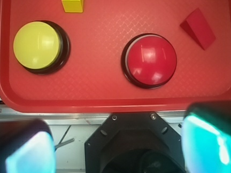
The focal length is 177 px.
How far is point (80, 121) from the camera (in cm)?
28.3
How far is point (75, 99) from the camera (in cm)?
28.5
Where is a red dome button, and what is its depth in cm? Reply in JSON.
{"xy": [150, 59], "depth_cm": 26.3}
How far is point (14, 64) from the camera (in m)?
0.284
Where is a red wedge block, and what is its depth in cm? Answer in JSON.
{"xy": [198, 27], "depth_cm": 29.0}
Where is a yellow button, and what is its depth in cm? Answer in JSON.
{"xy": [37, 45], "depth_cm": 24.8}
